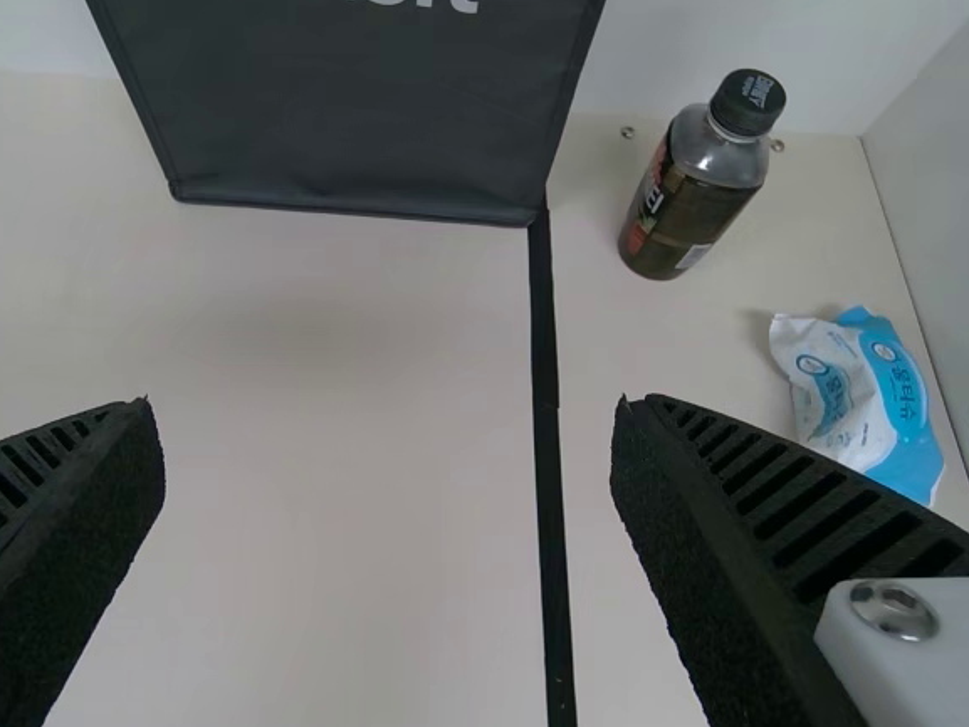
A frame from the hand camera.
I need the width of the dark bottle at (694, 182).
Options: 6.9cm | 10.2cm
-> 6.9cm
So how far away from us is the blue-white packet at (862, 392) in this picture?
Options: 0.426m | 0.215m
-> 0.426m
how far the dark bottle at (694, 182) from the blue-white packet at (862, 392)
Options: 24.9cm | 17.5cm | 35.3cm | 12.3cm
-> 17.5cm
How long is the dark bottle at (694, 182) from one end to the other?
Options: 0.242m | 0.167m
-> 0.167m
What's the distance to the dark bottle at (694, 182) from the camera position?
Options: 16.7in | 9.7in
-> 16.7in
